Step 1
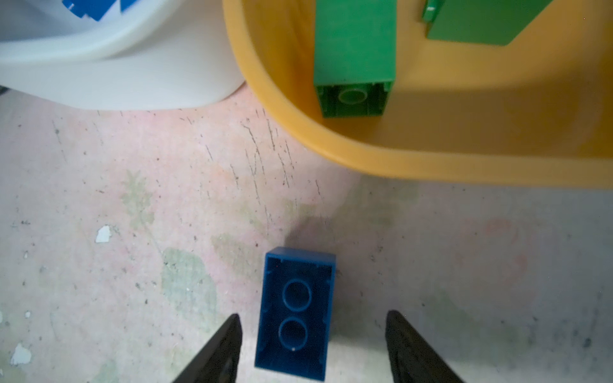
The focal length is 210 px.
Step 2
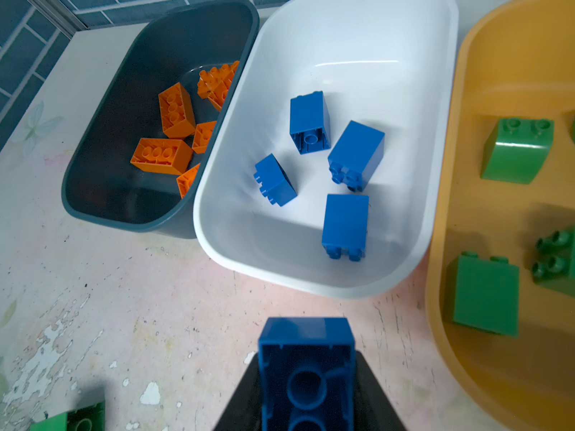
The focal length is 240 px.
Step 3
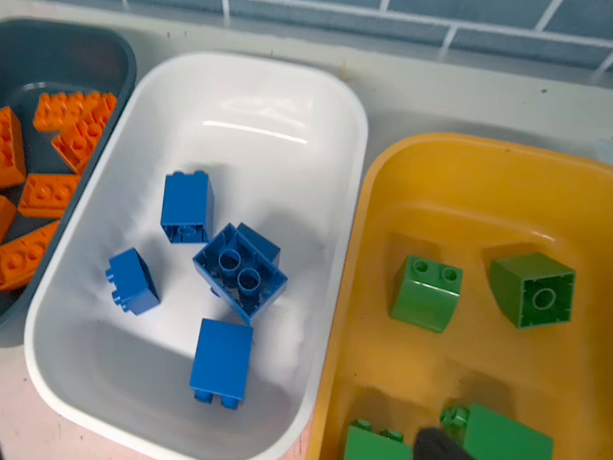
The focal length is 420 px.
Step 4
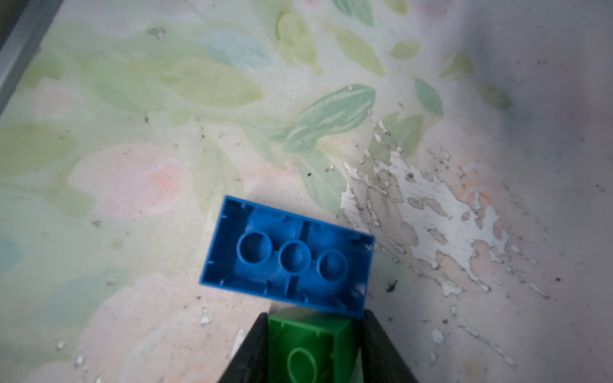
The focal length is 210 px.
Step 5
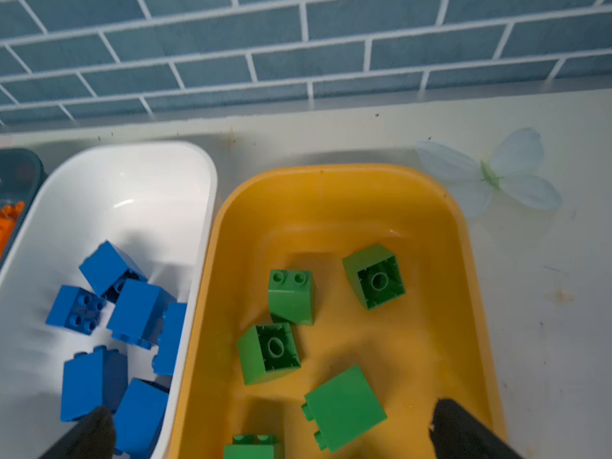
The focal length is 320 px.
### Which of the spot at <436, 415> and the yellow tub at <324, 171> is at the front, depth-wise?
The spot at <436, 415> is closer to the camera.

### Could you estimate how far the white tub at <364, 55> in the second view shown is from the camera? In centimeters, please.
Its depth is about 25.3 centimeters.

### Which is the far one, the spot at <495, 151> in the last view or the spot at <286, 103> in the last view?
The spot at <286, 103> in the last view is more distant.

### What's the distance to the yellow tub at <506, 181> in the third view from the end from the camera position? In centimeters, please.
Estimated at 30.9 centimeters.

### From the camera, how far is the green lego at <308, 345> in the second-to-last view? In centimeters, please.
I'd say 7.6 centimeters.

